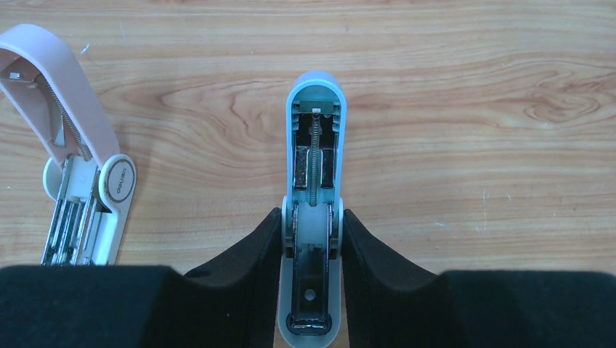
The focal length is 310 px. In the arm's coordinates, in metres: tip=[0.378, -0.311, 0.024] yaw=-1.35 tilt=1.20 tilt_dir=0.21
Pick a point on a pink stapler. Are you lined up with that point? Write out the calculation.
Pink stapler: at (88, 173)
Spot straight below the gripper: (312, 216)
Offset right in the image ≈ -0.101 m
Offset up in the image ≈ 0.015 m
Image right, in the arm's axes = (cos(yaw), sin(yaw)) = (cos(-1.35), sin(-1.35)) = (0.219, -0.976)
Image up, in the arm's axes = (-sin(yaw), cos(yaw)) = (0.976, 0.219)
Move = offset right × image right + offset up × image up = -0.101 × (0.219, -0.976) + 0.015 × (0.976, 0.219) = (-0.007, 0.102) m
New position = tip + move = (0.378, -0.311) + (-0.007, 0.102) = (0.371, -0.209) m
Length of the move = √((-0.007)² + 0.102²) = 0.102 m
Lined up (within 0.02 m)? 0.102 ≥ 0.02, so no
